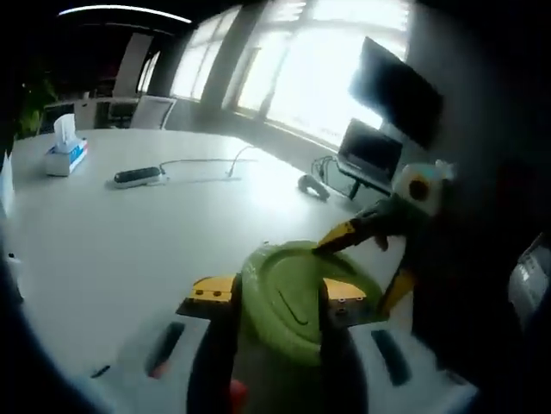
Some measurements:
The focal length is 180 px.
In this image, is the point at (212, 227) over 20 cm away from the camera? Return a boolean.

True

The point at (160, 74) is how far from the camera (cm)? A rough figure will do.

323 cm.

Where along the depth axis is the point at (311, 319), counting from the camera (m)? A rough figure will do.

0.13 m.

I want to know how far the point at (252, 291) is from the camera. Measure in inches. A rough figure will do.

5 in.

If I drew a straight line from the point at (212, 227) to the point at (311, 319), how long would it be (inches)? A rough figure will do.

9 in.

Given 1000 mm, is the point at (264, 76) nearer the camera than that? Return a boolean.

False

